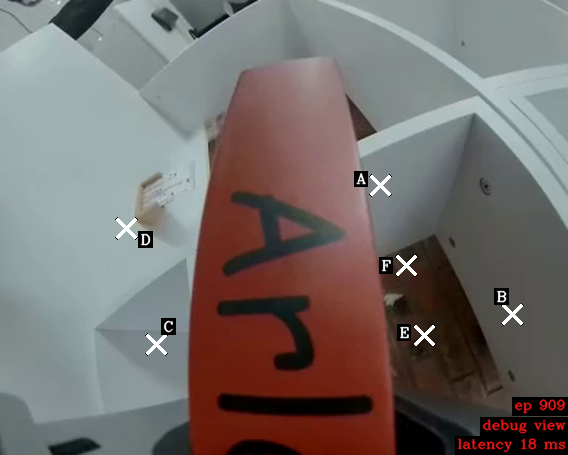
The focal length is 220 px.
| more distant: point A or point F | Point F |
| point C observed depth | 31.5 cm |
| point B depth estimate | 12.7 cm |
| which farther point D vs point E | Point D |
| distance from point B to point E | 20.6 cm |
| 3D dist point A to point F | 26.4 cm |
